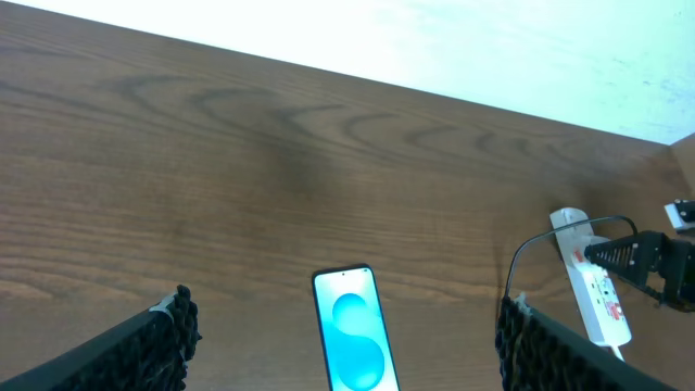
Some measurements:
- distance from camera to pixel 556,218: 22.5 inches
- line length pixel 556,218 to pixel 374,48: 15.7 inches
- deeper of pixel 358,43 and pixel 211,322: Pixel 358,43
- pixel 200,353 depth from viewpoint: 13.5 inches
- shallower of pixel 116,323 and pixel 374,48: Pixel 116,323
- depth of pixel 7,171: 13.9 inches
